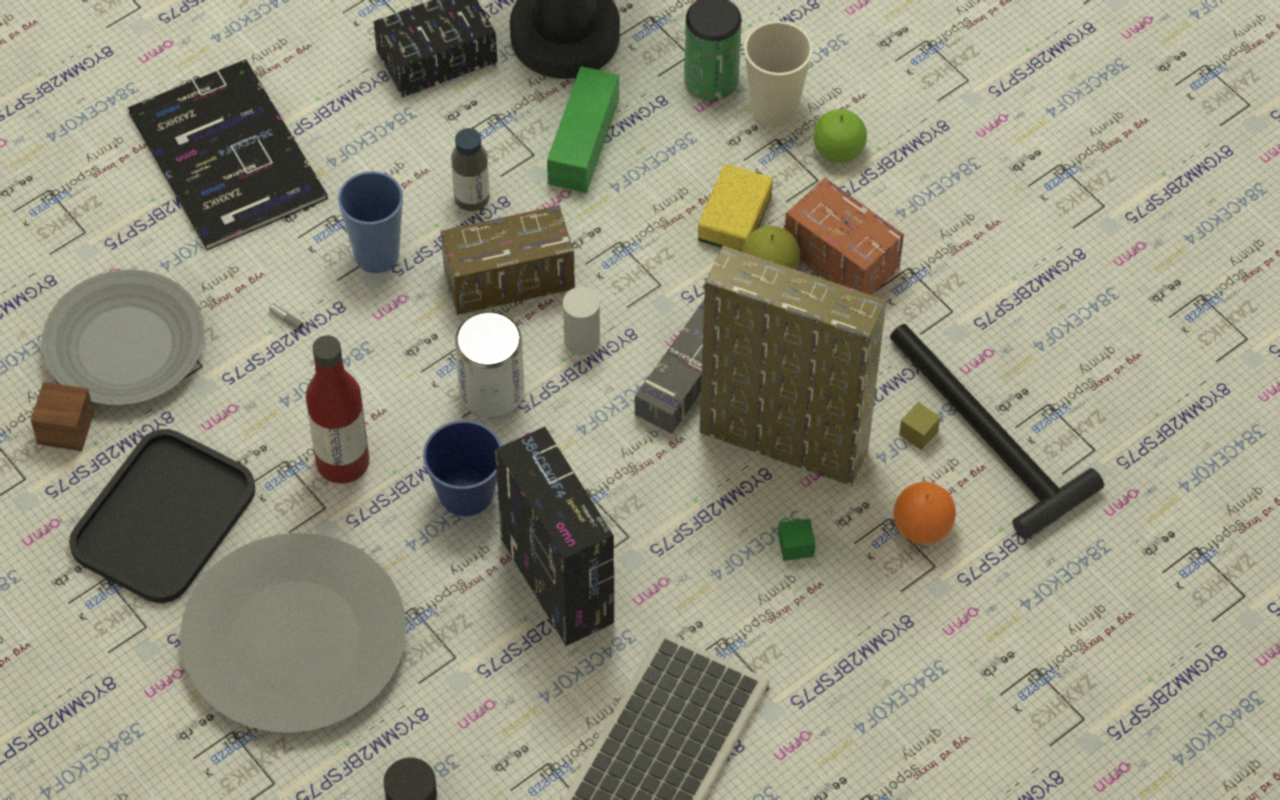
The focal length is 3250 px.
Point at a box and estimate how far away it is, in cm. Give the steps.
Pixel: (789, 364)
Opposite edges: (703, 337), (874, 394)
Span in the image = √((874 − 703)² + (394 − 337)²) = 180 px
Physical span ≈ 19.2 cm
Distance = focal length × physical span ÷ span in the image = 3250 × 19.2 ÷ 180 = 346.7 cm
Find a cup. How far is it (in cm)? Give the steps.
Pixel: (462, 466)
Opposite edges: (453, 513), (466, 420)
Span in the image = √((466 − 453)² + (513 − 420)²) = 94 px
Physical span ≈ 10.3 cm
Distance = focal length × physical span ÷ span in the image = 3250 × 10.3 ÷ 94 = 356.1 cm
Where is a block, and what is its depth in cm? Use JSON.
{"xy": [583, 129], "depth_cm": 380.1}
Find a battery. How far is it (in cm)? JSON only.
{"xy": [286, 316], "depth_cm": 370.6}
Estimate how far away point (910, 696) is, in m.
3.462
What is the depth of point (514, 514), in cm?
344.8
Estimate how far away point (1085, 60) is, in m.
3.921
